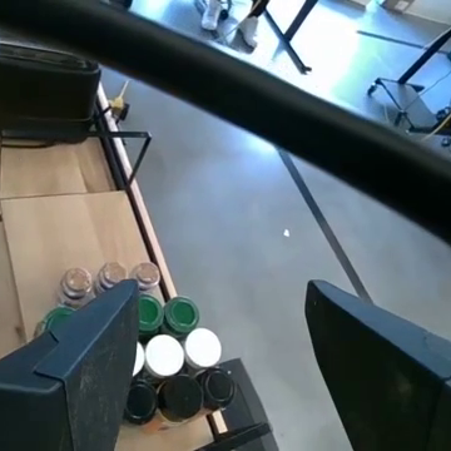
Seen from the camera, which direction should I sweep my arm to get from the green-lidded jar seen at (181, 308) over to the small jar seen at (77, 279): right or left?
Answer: left
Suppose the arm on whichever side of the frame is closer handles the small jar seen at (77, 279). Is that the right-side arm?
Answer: no
